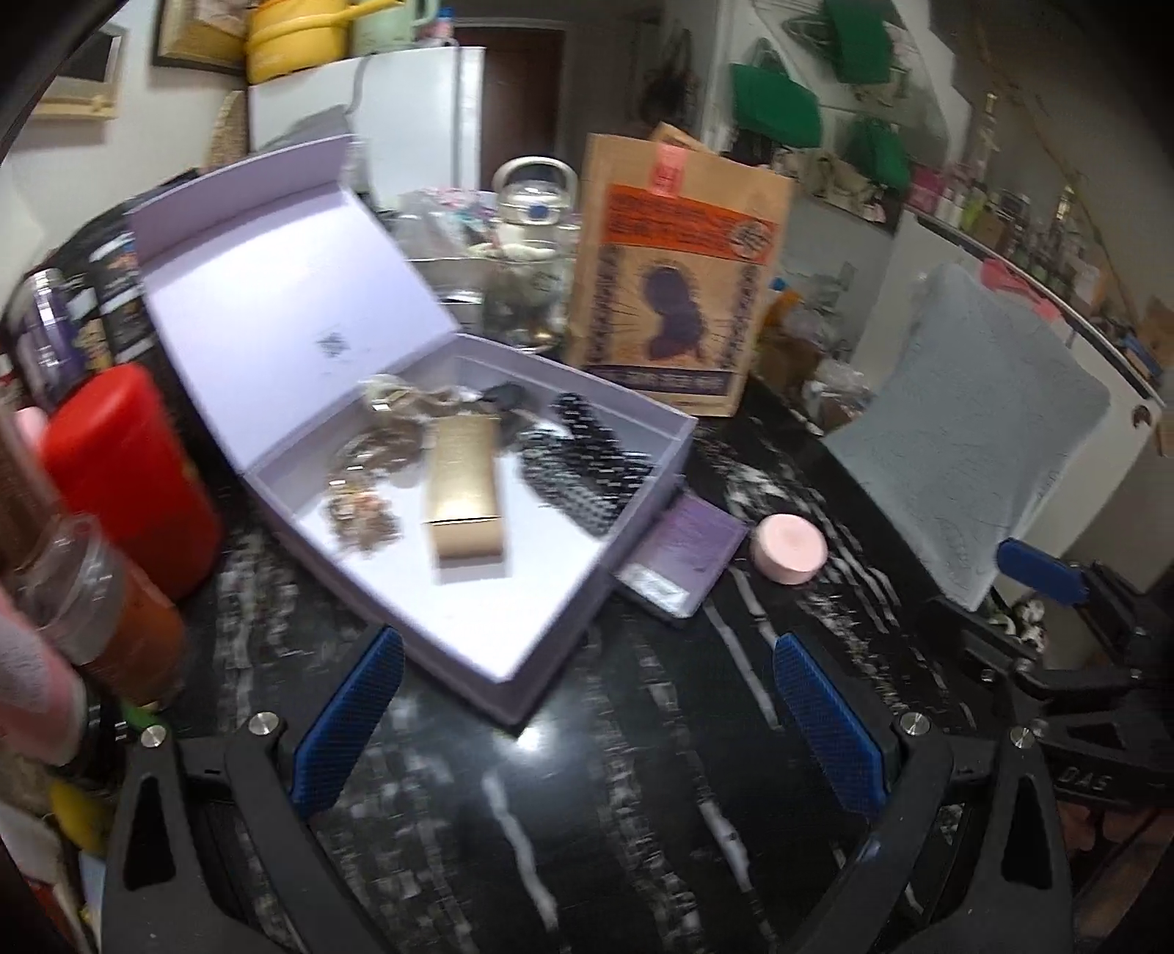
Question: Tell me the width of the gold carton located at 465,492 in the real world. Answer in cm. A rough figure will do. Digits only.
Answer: 4

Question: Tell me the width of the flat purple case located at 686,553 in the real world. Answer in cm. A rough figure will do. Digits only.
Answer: 5

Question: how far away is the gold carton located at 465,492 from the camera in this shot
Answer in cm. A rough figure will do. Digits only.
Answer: 26

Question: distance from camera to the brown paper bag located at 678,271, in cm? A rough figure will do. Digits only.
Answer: 31

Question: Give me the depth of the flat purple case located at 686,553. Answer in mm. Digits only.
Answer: 277

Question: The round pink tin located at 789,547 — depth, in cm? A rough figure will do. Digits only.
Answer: 28

